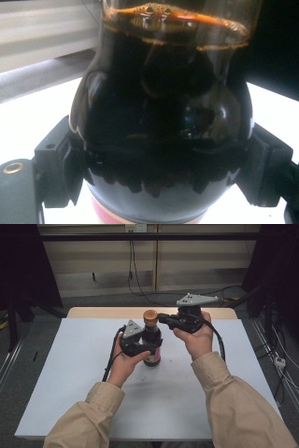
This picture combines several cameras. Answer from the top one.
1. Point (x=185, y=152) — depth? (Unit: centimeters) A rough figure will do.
The depth is 6cm.
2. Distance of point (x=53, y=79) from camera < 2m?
yes
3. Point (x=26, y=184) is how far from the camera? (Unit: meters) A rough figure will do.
Somewhere near 0.06m.
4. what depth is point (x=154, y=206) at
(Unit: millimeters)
About 66mm.
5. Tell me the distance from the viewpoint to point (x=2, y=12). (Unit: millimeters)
1056mm.
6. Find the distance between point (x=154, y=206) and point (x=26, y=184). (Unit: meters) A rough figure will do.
Best guess: 0.04m.
